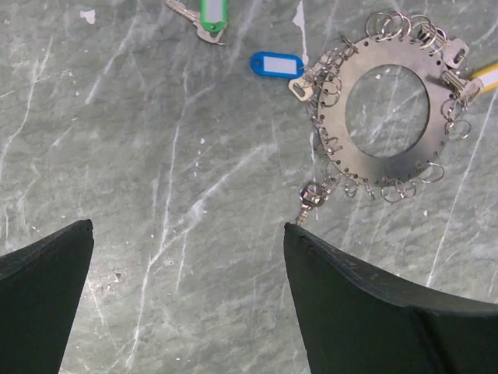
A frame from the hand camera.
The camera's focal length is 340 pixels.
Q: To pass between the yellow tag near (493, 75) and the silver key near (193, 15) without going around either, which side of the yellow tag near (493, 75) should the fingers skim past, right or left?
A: left
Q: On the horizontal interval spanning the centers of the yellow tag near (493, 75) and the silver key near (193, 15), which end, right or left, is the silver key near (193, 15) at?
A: left
